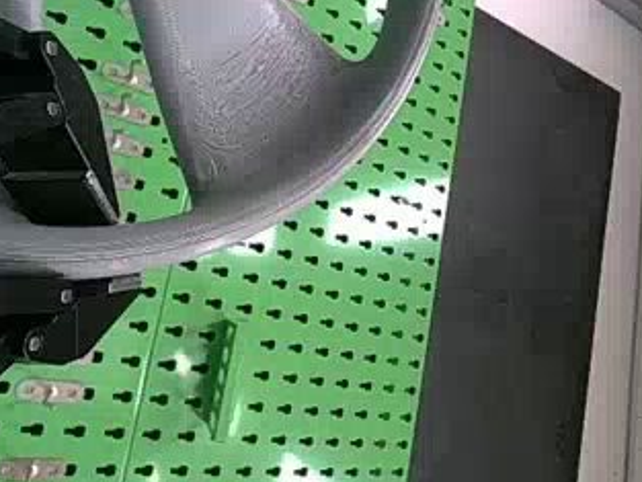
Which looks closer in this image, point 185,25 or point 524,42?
point 185,25

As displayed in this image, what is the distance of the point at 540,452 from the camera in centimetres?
107.5

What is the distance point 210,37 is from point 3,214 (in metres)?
0.083

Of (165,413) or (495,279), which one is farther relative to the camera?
(495,279)

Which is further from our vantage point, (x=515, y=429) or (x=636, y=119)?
(x=636, y=119)

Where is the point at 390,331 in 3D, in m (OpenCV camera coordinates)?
(0.128, 0.166, 0.815)

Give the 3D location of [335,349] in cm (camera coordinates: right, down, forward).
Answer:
(2.5, 18.8, 76.3)

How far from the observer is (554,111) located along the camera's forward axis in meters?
1.143

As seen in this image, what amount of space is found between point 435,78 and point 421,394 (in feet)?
2.143

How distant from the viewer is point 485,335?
1013 millimetres

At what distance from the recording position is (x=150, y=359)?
0.633 m

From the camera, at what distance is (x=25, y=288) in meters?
0.102

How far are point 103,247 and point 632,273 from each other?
156.6cm

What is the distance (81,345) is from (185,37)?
101mm

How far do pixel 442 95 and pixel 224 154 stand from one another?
2.766 ft

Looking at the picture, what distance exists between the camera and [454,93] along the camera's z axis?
918 mm

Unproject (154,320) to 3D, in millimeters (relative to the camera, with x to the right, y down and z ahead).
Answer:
(-240, 116, 638)

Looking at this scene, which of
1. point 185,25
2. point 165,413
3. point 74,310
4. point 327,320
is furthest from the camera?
point 327,320

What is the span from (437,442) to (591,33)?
3.922 feet

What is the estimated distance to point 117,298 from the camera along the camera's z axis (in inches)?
5.40

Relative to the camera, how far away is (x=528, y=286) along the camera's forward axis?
1.077m

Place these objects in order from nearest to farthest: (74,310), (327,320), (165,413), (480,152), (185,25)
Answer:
(74,310) < (185,25) < (165,413) < (327,320) < (480,152)

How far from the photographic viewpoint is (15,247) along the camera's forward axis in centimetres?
10.6
